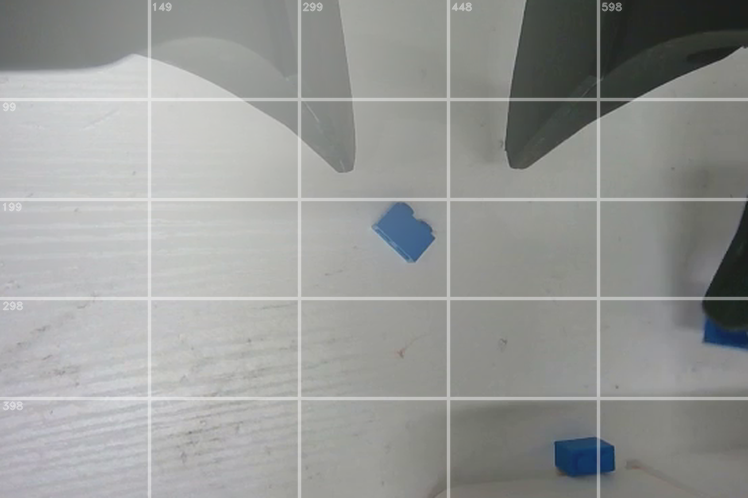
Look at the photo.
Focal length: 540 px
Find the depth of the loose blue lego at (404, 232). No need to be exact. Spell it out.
sixteen centimetres
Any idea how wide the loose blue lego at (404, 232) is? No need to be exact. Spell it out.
one centimetre
